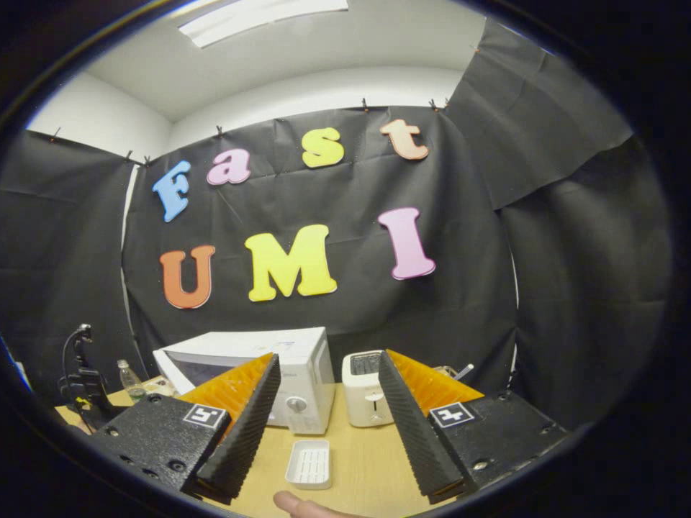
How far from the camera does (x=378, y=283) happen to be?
33.07 inches

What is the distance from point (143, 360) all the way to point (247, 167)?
3.869 feet

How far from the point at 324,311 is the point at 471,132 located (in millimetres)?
1133

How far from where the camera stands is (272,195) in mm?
930

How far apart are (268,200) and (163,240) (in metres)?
0.58

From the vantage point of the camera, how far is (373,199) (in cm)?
90.1

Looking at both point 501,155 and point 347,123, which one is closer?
point 501,155

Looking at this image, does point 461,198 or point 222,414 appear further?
point 461,198

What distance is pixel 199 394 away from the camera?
0.07 metres

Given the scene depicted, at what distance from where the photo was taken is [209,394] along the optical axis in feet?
0.25

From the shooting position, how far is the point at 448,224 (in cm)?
87.4

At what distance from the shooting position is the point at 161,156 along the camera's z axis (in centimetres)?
91.9

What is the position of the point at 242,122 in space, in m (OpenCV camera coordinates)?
(-0.591, -0.951, 1.066)

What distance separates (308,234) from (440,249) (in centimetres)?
52.6

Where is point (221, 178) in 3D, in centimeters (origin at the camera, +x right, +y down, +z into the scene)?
(-58.8, -45.3, 93.6)

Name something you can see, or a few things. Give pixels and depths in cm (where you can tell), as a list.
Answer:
- toaster (366, 388): 40.8 cm
- empty white tray (309, 464)
- microwave (290, 352): 43.6 cm

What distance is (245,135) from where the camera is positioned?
3.241 feet

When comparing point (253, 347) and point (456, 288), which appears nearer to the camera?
point (253, 347)
